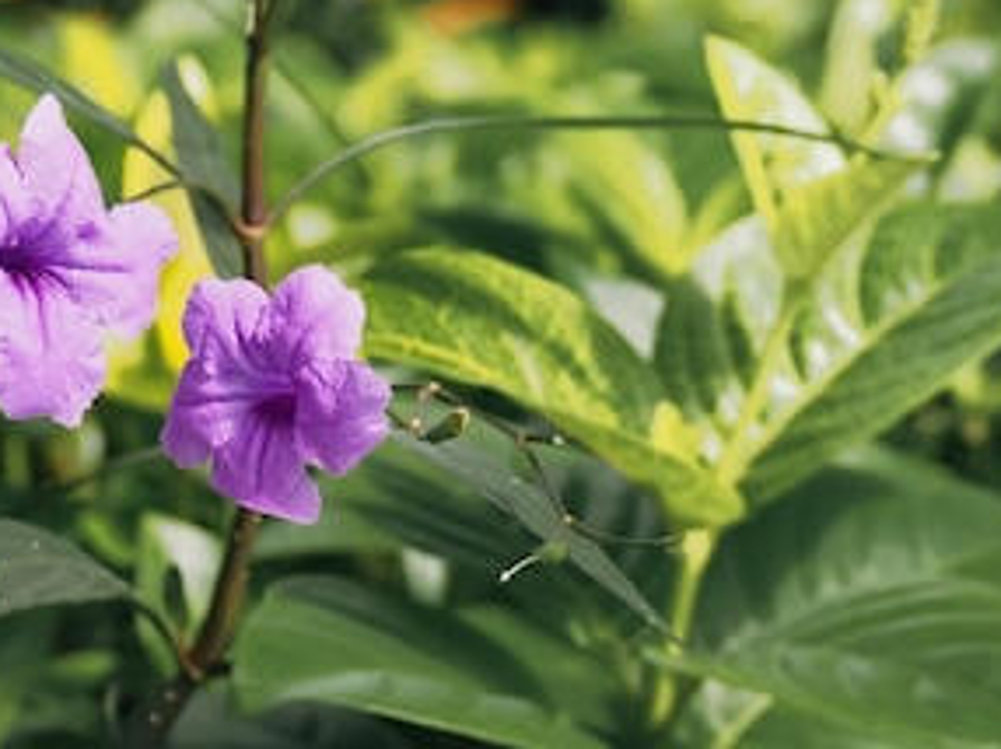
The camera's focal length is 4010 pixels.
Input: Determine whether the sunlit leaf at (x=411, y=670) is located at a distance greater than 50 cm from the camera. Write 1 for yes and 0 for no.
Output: 1
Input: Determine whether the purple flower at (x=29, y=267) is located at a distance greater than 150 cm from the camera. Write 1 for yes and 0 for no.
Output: 0
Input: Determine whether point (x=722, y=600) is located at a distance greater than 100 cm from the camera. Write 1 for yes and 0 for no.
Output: 0
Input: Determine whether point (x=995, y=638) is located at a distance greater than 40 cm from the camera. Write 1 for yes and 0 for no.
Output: 1
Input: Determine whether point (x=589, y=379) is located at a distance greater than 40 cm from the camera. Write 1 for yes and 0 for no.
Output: 1
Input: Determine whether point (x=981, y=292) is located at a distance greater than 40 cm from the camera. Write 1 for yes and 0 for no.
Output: 1
